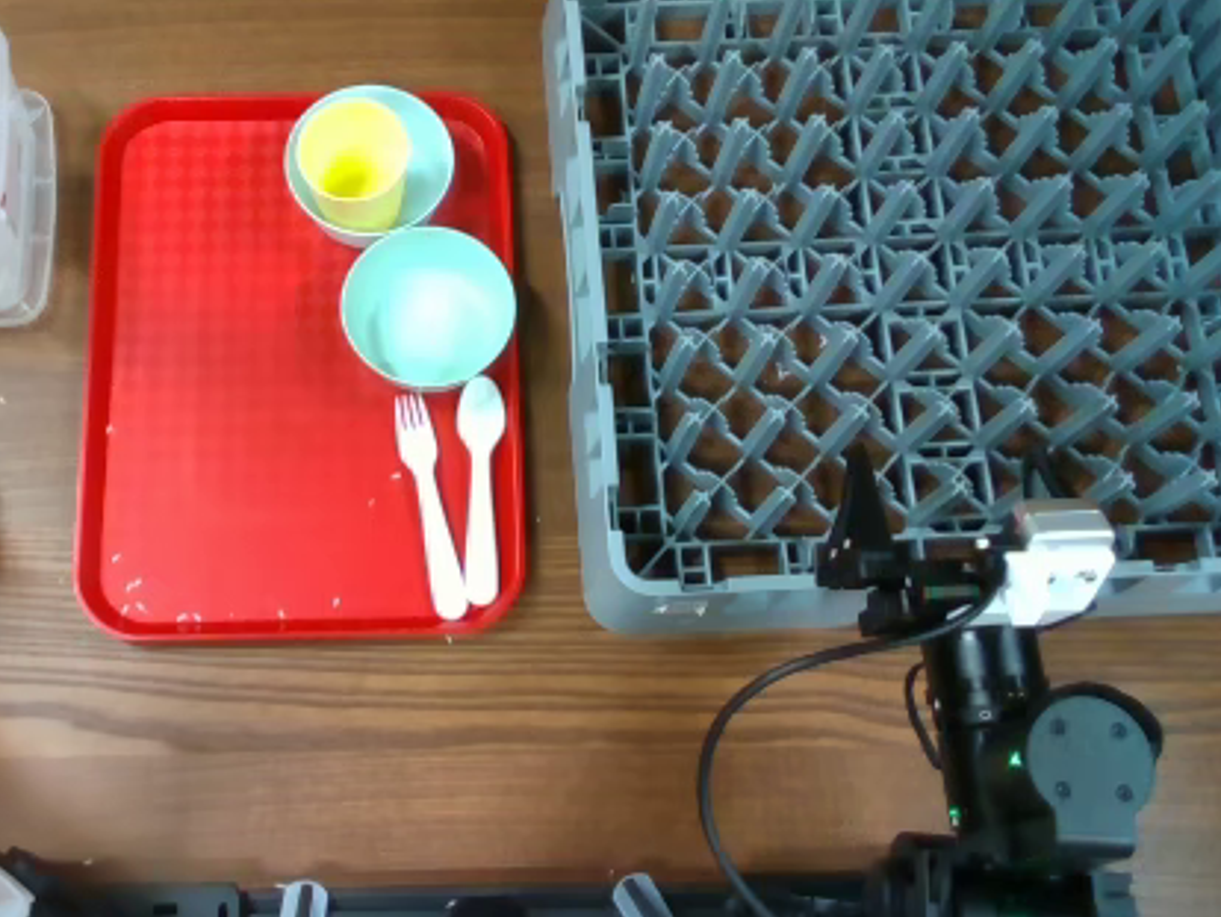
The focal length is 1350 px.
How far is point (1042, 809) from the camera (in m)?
0.595
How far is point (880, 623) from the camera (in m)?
0.706
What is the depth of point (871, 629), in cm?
71.8
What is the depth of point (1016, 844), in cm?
61.9
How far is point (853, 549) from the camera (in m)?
0.687
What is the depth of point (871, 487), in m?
0.712
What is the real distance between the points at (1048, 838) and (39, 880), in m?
0.489
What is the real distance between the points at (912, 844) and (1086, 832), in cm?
14.6
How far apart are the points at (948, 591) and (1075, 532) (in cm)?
8.4
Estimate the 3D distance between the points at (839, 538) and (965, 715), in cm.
11.5
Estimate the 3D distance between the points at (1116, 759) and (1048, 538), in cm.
18.4
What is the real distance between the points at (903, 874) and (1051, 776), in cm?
14.9
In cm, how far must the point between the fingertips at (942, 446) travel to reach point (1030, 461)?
4.9
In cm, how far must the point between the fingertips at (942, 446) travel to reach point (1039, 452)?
5.0
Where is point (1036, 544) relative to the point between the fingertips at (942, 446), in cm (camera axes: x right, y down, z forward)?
5.2, 5.4, 0.1
